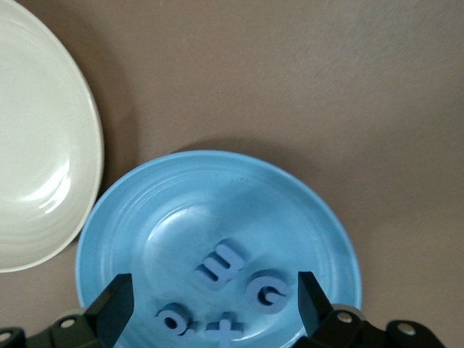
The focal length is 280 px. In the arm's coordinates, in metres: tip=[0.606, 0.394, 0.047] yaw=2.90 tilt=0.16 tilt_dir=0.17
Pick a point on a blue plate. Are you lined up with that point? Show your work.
Blue plate: at (187, 203)
Spot straight below the gripper: (226, 247)
Offset right in the picture ≈ -0.029 m
Offset up in the picture ≈ 0.031 m
Picture right, in the arm's axes = (cos(yaw), sin(yaw)) = (cos(2.90), sin(2.90)) = (-0.971, 0.239)
Picture up, in the arm's axes = (-sin(yaw), cos(yaw)) = (-0.239, -0.971)
Move = offset right * picture right + offset up * picture up = -0.029 * (-0.971, 0.239) + 0.031 * (-0.239, -0.971) = (0.021, -0.037) m
Target = tip + move = (0.606, 0.394) + (0.021, -0.037) = (0.627, 0.357) m
Length of the move = sqrt(0.021^2 + (-0.037)^2) = 0.043 m
Lined up (within 0.02 m)? 0.043 >= 0.02, so no
